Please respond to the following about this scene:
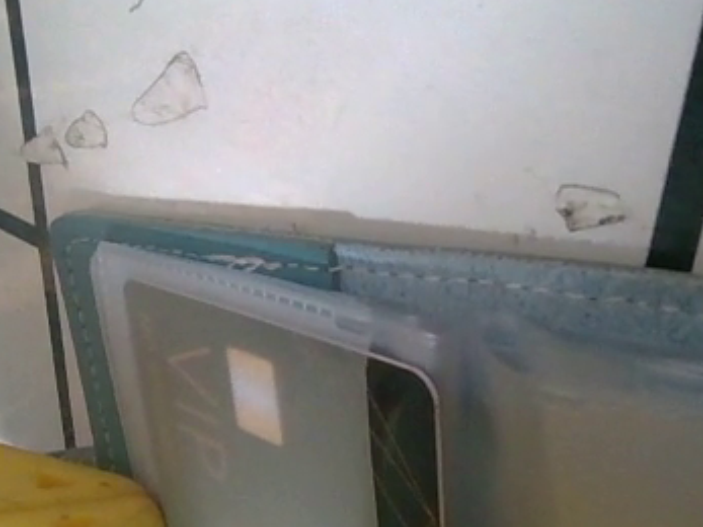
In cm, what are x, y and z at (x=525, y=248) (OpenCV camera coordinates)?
(1.6, -0.1, 7.5)

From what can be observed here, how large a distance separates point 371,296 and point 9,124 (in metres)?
0.078

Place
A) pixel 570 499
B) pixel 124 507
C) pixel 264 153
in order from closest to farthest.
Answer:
pixel 570 499
pixel 264 153
pixel 124 507

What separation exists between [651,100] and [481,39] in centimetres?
1.7

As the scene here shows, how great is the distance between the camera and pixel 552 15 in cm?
6.8

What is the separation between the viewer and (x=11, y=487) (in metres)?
0.116

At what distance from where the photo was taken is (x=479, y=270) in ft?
0.249

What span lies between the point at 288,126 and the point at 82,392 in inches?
2.94

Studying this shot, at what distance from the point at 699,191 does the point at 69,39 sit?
8.7 cm

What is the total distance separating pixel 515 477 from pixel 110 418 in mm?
73

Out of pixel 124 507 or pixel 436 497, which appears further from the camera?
pixel 124 507

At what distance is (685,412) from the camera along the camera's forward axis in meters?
0.063

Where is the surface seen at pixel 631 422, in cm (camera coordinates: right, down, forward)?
(2.4, 1.4, 6.6)

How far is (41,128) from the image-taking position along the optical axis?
0.411 ft

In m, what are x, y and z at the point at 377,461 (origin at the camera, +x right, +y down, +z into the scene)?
(0.003, 0.021, 0.084)

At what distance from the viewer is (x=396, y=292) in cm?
8.2

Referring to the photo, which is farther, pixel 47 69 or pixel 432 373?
pixel 47 69

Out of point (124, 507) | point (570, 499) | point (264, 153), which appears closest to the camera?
point (570, 499)

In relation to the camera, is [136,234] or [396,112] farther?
[136,234]

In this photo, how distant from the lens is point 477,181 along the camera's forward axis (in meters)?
0.076

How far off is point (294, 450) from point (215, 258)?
0.026m

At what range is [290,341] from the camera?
9.0 centimetres

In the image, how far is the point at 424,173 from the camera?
0.264 feet
